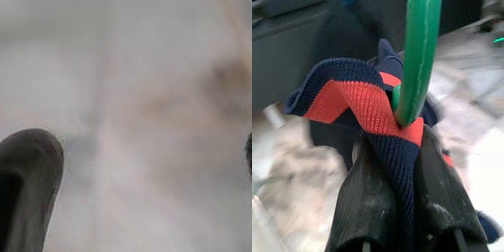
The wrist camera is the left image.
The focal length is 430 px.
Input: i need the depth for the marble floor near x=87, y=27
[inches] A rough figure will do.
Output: 27 in
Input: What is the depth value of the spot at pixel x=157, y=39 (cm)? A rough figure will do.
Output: 71 cm
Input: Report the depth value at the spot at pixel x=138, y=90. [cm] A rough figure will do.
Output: 71 cm
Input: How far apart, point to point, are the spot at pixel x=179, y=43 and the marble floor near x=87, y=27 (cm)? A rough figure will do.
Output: 15 cm
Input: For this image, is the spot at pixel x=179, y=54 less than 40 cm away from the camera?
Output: no
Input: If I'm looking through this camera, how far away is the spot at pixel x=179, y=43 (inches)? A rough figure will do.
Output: 28 in
